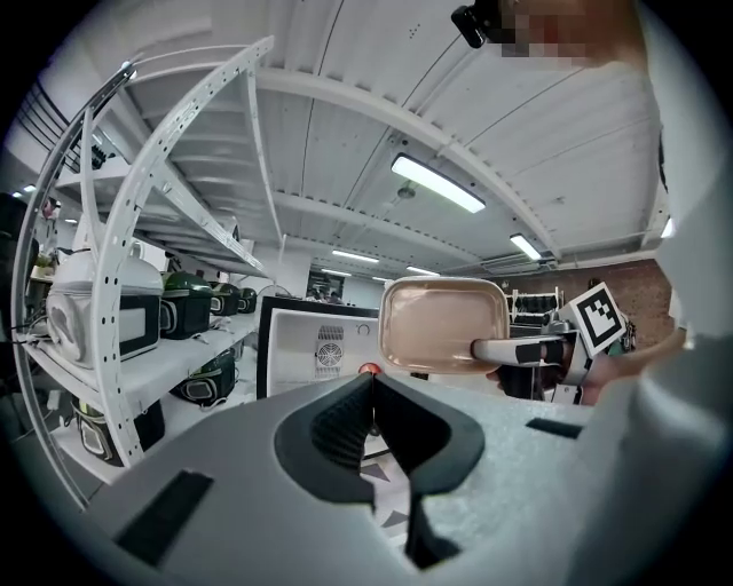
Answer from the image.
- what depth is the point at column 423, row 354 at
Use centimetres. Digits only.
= 21.1
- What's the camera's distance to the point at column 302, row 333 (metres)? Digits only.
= 0.540
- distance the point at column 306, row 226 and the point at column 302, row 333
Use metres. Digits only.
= 3.656
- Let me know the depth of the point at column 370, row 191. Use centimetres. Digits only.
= 232.5
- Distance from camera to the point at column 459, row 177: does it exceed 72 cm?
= yep
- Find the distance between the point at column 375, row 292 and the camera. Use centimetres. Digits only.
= 475.9
